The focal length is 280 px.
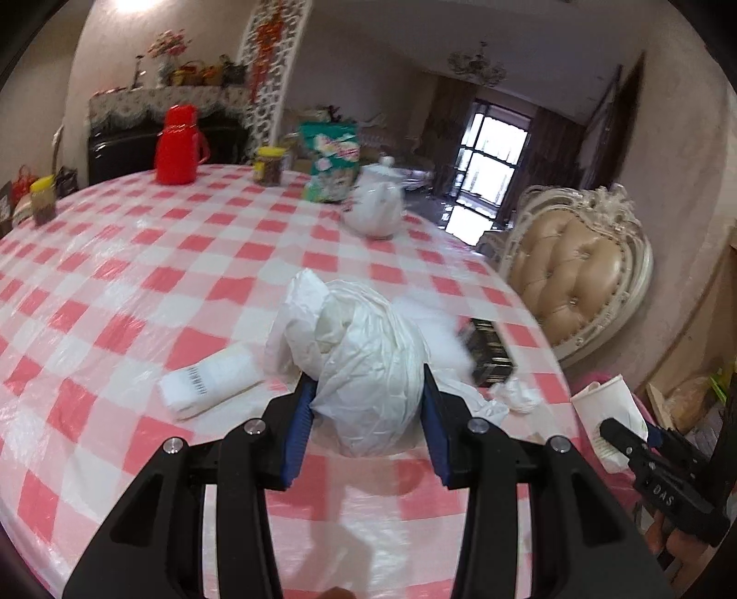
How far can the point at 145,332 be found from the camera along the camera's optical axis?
24.2 cm

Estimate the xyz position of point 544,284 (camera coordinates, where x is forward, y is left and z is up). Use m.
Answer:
(0.687, -0.498, 0.052)

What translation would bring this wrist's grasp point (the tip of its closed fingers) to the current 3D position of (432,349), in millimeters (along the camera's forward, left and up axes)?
(122, -59, -8)

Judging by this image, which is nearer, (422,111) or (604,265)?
(604,265)

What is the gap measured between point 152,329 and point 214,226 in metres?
0.292

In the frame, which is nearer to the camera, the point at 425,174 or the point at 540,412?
the point at 540,412

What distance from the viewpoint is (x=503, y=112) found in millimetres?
4063

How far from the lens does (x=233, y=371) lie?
222 millimetres

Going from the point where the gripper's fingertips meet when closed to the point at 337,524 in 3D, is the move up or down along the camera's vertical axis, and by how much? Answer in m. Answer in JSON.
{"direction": "down", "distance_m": 0.125}

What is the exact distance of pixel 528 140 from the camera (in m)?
3.768

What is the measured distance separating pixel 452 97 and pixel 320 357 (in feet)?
19.991

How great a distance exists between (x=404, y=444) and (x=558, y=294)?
726 millimetres

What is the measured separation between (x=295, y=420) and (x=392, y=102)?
17.981 feet

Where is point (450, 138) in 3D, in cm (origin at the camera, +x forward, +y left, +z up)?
(475.0, -163.6, 322.9)

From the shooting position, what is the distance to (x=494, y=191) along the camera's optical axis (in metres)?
4.966

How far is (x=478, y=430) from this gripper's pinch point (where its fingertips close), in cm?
6.7

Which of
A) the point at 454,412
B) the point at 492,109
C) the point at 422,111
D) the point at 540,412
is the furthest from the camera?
the point at 422,111

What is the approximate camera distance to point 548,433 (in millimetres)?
263

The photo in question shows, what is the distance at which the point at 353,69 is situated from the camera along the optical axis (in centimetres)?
310.5

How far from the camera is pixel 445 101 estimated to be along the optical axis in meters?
4.434

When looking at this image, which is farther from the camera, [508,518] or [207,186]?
[207,186]

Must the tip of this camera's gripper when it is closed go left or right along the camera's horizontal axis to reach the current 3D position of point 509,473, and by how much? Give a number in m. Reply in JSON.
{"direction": "right", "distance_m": 0.035}

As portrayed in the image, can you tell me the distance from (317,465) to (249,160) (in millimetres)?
2826

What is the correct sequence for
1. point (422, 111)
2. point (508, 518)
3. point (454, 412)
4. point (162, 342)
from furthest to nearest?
point (422, 111), point (162, 342), point (454, 412), point (508, 518)

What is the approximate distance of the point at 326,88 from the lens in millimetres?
3033

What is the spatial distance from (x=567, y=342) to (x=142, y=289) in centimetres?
87.5

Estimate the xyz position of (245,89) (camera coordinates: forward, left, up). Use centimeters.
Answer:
(195.7, 117.0, 204.2)
